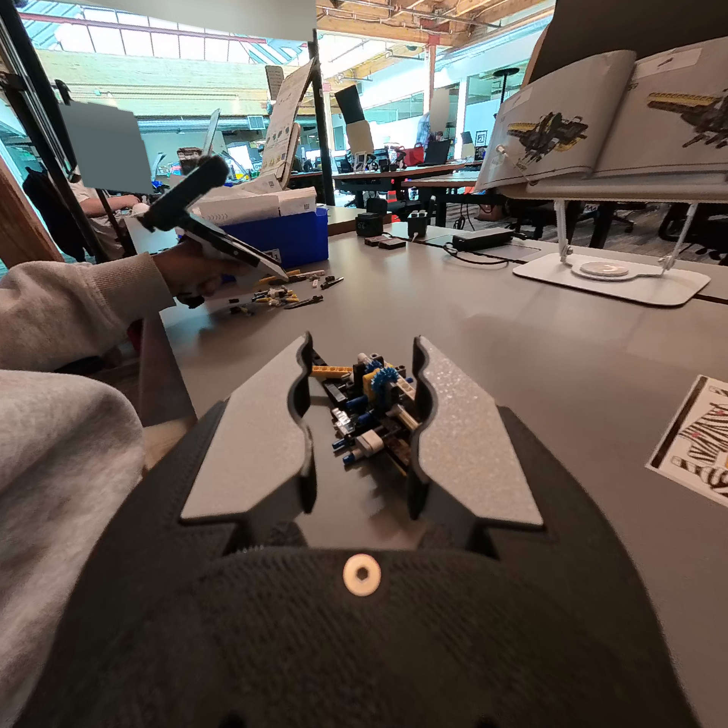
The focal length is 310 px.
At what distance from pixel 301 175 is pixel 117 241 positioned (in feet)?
11.007

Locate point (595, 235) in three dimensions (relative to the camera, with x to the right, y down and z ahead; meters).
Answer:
(1.330, -0.738, 1.755)

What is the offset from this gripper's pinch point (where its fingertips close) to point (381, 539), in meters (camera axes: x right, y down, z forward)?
(0.010, 0.116, 0.025)

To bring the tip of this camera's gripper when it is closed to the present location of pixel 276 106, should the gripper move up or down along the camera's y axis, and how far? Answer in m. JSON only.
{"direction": "up", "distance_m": 1.108}

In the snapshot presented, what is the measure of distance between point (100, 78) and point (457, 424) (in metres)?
7.203

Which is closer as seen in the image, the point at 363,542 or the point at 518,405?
the point at 363,542

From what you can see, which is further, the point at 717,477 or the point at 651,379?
the point at 651,379

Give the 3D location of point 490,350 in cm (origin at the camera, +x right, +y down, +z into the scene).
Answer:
(13.8, -1.4, 33.4)

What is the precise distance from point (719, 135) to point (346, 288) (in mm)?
454

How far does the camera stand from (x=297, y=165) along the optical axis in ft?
15.349

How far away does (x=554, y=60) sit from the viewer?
0.404 meters

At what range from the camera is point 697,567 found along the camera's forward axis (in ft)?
0.504

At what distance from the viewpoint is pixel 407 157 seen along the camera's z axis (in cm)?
466.6

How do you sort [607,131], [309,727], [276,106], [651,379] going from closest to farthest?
1. [309,727]
2. [651,379]
3. [607,131]
4. [276,106]

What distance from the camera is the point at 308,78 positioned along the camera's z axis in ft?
3.719

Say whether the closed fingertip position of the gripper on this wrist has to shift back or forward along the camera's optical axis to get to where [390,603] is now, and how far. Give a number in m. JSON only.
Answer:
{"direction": "back", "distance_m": 0.106}

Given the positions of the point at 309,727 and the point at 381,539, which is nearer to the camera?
the point at 309,727

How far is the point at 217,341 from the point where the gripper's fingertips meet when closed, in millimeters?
314

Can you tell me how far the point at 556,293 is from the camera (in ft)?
1.467

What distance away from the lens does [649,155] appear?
33.5cm

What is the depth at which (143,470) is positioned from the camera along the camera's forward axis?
0.245 metres

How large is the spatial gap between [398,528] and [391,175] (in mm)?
2712

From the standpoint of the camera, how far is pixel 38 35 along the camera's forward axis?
13.460 feet

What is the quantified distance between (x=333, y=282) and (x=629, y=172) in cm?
41.4

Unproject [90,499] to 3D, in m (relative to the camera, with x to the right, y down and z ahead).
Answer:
(-0.167, 0.083, 0.186)

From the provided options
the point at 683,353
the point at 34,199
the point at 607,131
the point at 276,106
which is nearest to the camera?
the point at 683,353

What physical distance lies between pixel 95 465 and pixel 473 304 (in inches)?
17.12
